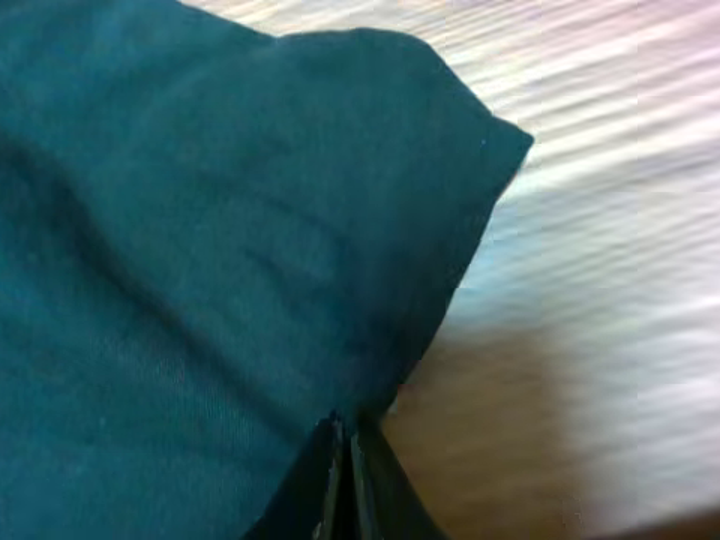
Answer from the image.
**I'd like the distance from the camera to the fabric near (140, 257).
1: 0.200 metres 2: 0.119 metres**
2

**i need the depth for pixel (392, 254)
1: 0.061 metres 2: 0.111 metres**
2

**For the log: distance between the fabric near (140, 257) and pixel (477, 204)?
1: 0.361 metres 2: 0.082 metres 3: 0.756 metres 4: 0.172 metres**
2

**I'm checking: pixel (198, 351) further than 0.059 metres from the camera?
1: Yes 2: No**
1

**Estimate the distance from the camera to pixel (38, 348).
1: 0.029 metres 2: 0.118 metres 3: 0.014 metres 4: 0.058 metres**
2

**Can you tell if pixel (153, 423) is more than 0.05 metres away from the camera?
1: No 2: Yes**
2

